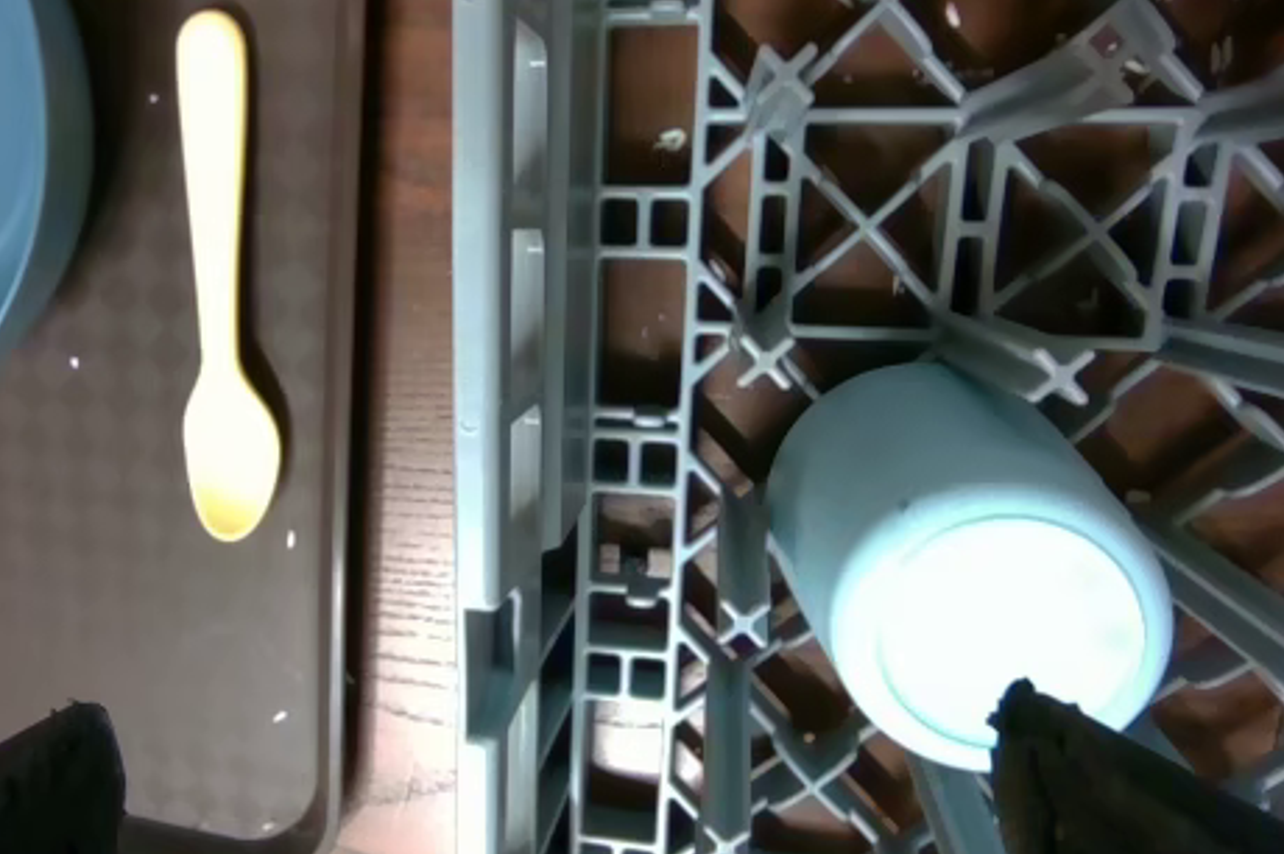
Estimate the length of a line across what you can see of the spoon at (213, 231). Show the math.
Physical size ≈ 15.9 cm
Opposite edges: (195, 15), (240, 535)
Size in the image = √((240 - 195)² + (535 - 15)²) = 522 px
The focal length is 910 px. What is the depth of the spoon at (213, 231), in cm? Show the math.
Depth = focal length · physical size / size in the image = 910 · 15.9 / 522 = 27.7 cm
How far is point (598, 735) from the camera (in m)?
0.296
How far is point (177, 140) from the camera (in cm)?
27.9
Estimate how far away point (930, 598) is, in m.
0.160
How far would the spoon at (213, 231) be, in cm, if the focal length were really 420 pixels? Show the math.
Depth = focal length · physical size / size in the image = 420 · 15.9 / 522 = 12.8 cm
